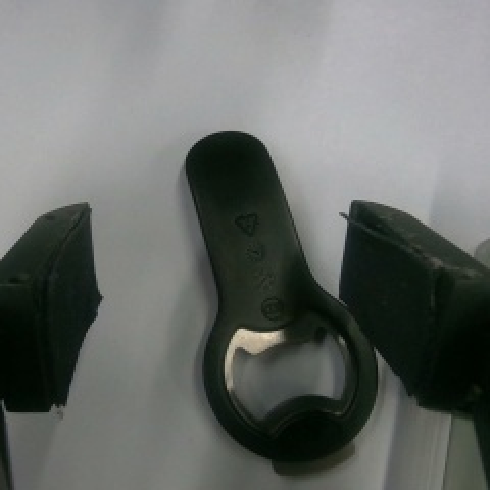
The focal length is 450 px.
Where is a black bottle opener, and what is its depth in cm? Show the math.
Position in the image: (276, 309)
Edge pixels: (189, 186), (331, 452)
Size in the image = √((331 − 189)² + (452 − 186)²) = 302 px
True size ≈ 8.1 cm
Distance = focal length × true size / size in the image = 450 × 8.1 / 302 = 12.1 cm
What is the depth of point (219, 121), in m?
0.15
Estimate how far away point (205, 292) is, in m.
0.13
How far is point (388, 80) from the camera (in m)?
0.15
